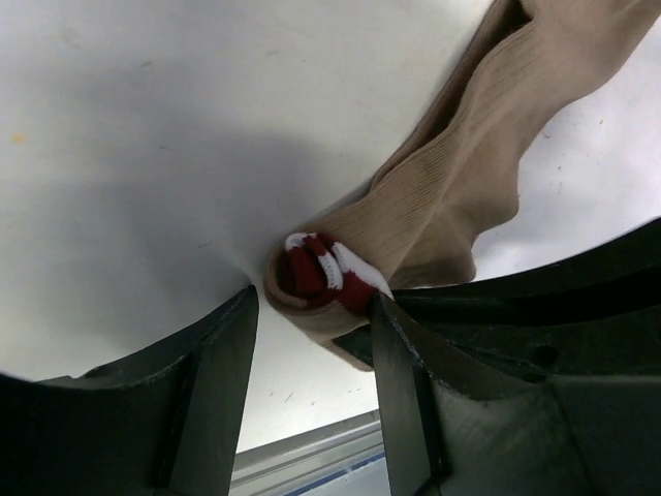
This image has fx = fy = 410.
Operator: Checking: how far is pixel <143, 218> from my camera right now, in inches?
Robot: about 4.3in
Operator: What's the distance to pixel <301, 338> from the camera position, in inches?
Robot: about 7.4in
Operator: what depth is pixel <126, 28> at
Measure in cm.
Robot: about 8.2cm
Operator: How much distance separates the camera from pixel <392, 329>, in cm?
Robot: about 10.3cm
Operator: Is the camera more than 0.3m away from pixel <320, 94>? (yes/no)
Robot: no
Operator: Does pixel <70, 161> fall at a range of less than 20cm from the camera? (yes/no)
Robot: yes
